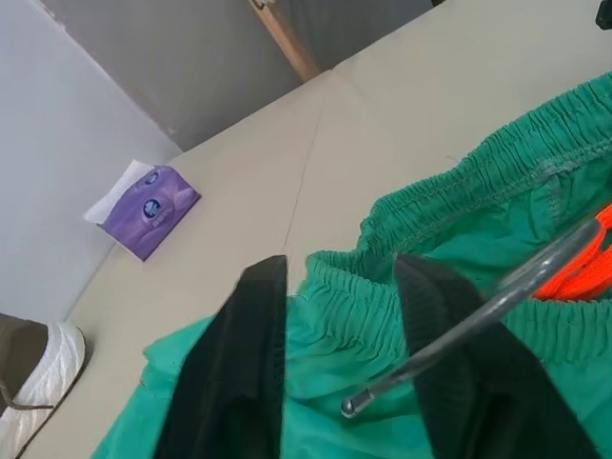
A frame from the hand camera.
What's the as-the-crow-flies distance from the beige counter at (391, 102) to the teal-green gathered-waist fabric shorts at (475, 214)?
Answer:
approx. 26.8 cm
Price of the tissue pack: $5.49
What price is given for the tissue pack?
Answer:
$5.49
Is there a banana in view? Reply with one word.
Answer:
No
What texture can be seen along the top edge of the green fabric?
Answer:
It is gathered into many small ridges and wrinkles.
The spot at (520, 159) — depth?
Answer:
approx. 19.0 cm
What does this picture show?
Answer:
A dark gripper and a metal rod are seen above green elastic-waisted fabric on a pale surface, with a purple packet and a white item off to the left.
